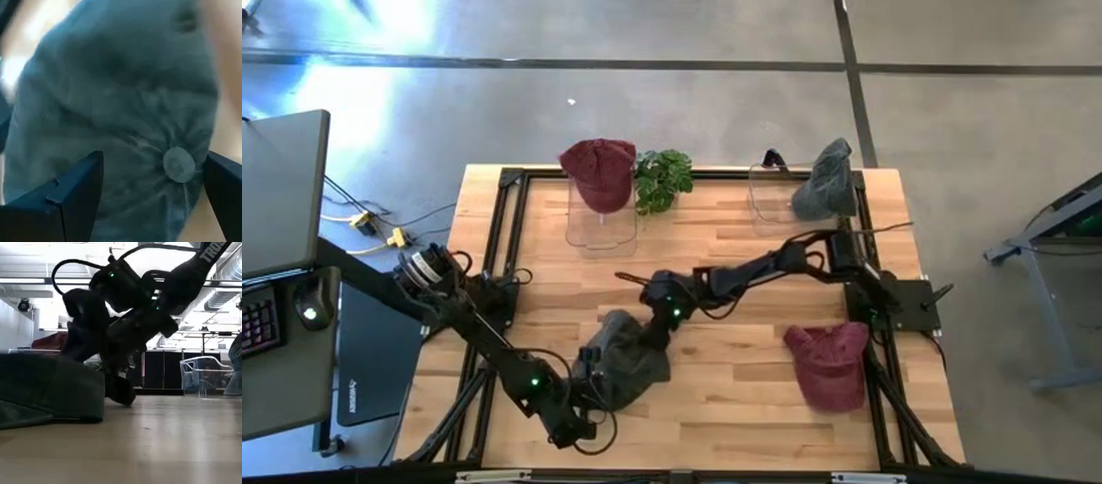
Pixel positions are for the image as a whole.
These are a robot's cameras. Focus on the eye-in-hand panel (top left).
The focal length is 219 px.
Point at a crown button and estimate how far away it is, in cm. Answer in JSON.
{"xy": [178, 163], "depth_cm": 10.8}
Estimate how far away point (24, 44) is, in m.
0.31
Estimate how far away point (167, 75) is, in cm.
11.6
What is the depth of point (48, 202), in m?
0.06
